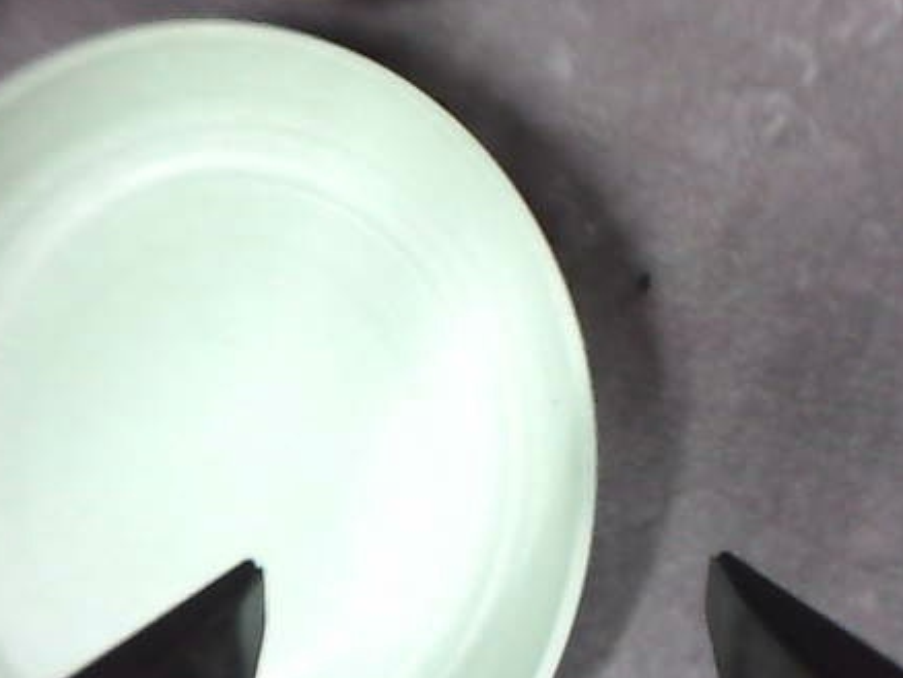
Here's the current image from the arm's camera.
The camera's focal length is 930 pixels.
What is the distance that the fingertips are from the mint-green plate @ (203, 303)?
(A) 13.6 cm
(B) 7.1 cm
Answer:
A
